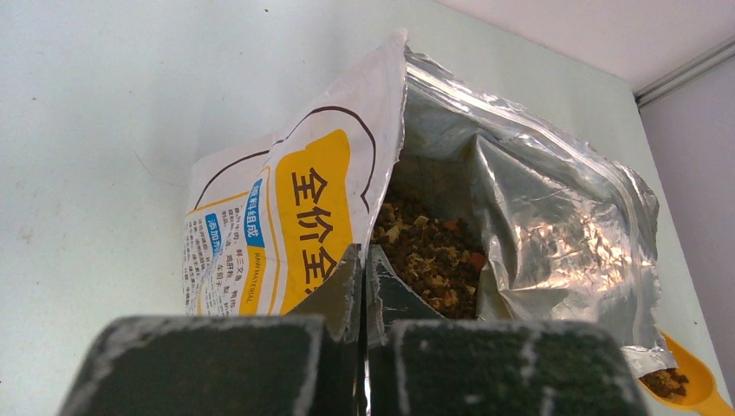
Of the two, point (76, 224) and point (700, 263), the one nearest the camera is point (76, 224).
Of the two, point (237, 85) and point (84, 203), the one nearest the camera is point (84, 203).
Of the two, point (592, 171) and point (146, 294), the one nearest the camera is point (592, 171).
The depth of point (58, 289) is 29.2cm.
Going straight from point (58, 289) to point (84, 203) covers 7.4cm.
